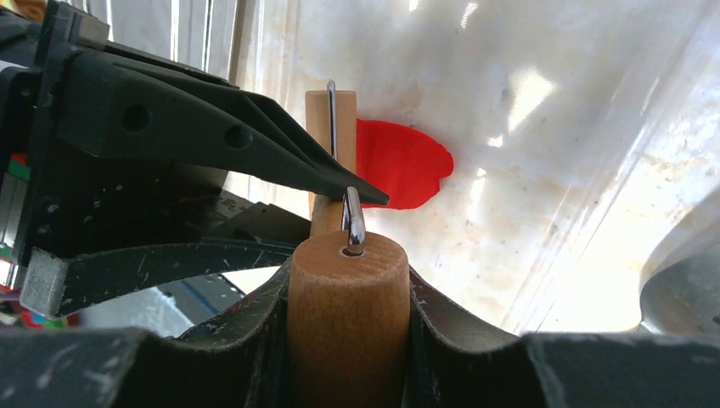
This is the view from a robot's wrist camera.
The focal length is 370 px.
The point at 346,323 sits 8.2 cm from the camera.
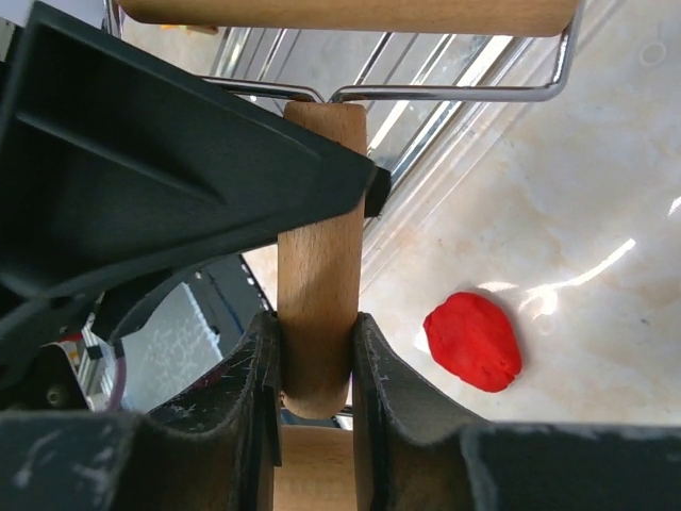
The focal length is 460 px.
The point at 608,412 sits 25.8 cm from the camera.
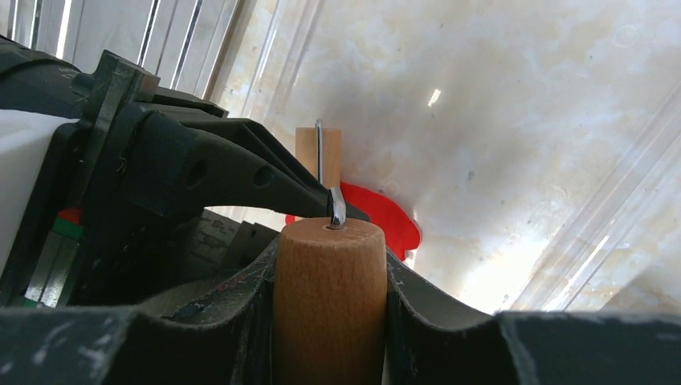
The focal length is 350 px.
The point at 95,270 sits 9.2 cm from the camera.
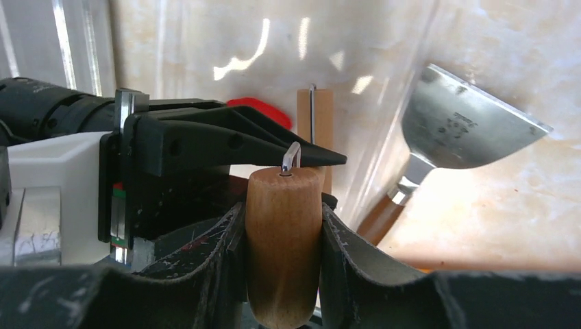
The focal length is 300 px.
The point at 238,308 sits 10.6 cm from the camera.
